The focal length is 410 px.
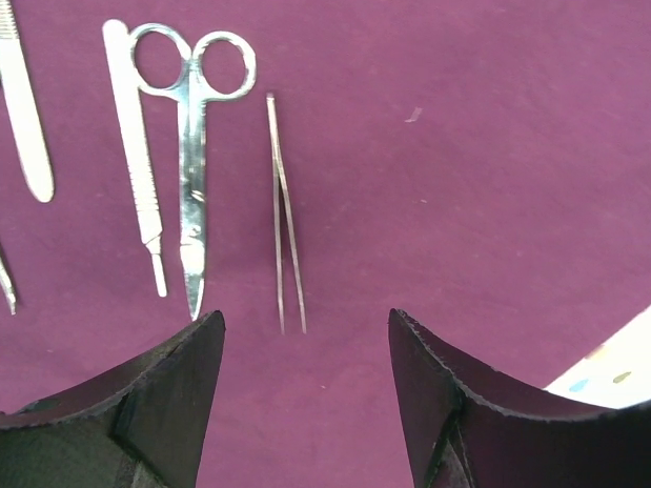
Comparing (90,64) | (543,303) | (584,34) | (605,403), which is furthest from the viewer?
(605,403)

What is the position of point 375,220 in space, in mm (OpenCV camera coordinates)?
(26, -12, 211)

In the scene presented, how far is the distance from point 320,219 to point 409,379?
0.355 ft

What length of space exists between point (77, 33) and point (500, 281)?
0.779 feet

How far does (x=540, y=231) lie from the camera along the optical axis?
22.5 centimetres

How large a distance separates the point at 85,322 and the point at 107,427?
0.167 metres

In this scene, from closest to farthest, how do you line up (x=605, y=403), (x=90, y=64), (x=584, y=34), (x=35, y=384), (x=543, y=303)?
1. (x=90, y=64)
2. (x=584, y=34)
3. (x=35, y=384)
4. (x=543, y=303)
5. (x=605, y=403)

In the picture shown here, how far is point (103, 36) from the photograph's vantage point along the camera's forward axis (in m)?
0.169

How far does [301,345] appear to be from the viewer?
0.231m

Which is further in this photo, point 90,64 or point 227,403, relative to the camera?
point 227,403

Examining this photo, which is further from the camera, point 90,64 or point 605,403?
point 605,403

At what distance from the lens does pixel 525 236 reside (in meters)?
0.225

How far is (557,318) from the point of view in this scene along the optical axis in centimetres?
24.8

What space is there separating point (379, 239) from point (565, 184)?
0.105 meters

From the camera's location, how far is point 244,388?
0.236 metres

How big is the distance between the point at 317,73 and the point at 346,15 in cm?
2.7

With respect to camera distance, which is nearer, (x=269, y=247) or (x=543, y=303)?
(x=269, y=247)

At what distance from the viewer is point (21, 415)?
0.213 feet

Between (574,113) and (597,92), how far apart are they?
14 mm

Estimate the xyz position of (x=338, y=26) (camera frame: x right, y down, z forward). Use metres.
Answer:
(0.006, -0.094, 0.178)

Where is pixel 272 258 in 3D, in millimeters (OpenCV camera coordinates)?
(-27, 7, 211)

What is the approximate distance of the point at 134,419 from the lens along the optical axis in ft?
0.251

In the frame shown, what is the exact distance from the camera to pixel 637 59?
199 mm
